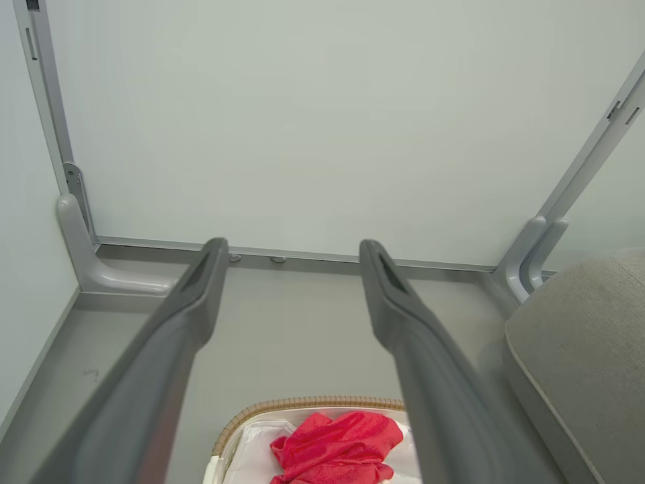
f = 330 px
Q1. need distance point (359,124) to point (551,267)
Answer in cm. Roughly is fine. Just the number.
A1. 70

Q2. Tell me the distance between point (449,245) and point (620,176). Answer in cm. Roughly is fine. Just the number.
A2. 39

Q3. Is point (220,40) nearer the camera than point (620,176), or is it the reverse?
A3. point (220,40)

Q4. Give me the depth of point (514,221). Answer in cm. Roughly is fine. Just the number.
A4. 79

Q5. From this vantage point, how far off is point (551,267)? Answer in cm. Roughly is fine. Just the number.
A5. 92

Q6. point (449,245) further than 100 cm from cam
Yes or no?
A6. No

